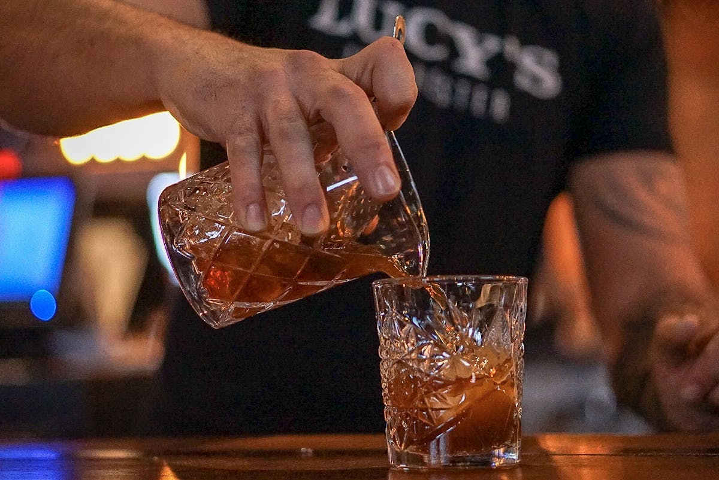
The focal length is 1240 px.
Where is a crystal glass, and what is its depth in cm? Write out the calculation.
Pixel: (281, 250)
Edge pixels: (169, 254), (425, 222)
Apparent span = √((425 − 169)² + (254 − 222)²) = 258 px
Actual span ≈ 14.3 cm
Depth = focal length × actual span ÷ apparent span = 1240 × 14.3 ÷ 258 = 68.7 cm
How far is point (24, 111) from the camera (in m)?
0.90
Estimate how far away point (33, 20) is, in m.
0.83
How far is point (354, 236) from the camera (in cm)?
67.8
